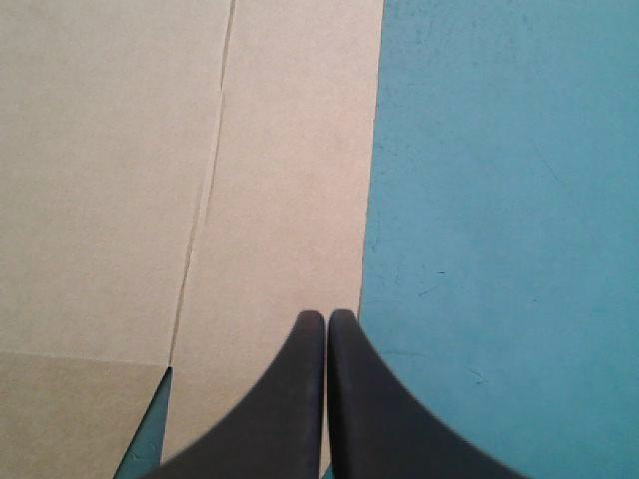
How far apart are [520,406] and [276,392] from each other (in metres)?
0.241

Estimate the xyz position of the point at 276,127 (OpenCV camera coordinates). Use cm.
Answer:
(-2.7, -5.6, 31.0)

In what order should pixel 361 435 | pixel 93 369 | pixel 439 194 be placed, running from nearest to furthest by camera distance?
pixel 361 435 < pixel 93 369 < pixel 439 194

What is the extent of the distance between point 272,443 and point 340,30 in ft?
1.018

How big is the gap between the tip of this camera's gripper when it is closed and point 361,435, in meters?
0.053

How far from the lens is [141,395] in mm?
258

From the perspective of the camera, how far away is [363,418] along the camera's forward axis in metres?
0.074

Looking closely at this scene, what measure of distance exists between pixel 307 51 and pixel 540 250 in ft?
0.641

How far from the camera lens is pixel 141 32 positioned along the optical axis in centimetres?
32.0

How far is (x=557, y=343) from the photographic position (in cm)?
28.9

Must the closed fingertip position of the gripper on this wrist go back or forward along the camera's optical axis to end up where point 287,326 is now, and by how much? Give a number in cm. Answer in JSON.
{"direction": "forward", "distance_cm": 15.4}

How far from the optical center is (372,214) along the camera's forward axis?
0.300 meters

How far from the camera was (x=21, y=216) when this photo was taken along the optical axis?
10.93 inches

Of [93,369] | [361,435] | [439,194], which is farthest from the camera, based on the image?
[439,194]

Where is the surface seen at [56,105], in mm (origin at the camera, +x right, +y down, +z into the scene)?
(-158, -67, 299)

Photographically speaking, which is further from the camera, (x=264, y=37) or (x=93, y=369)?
(x=264, y=37)

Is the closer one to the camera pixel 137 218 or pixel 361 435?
pixel 361 435

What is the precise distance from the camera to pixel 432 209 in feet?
1.000

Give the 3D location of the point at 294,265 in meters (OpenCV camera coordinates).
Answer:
(-0.014, 0.029, 0.286)

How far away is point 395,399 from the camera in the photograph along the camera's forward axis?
80 mm

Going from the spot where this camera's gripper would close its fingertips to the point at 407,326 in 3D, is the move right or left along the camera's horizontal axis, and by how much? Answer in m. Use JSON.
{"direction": "right", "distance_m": 0.050}

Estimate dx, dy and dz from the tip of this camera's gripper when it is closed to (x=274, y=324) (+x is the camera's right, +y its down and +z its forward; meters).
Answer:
(-0.026, 0.029, 0.153)

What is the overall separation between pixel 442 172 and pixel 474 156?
0.081ft

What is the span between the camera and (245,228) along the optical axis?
0.950 ft

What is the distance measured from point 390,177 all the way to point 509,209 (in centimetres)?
7.7

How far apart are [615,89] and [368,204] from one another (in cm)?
19.4
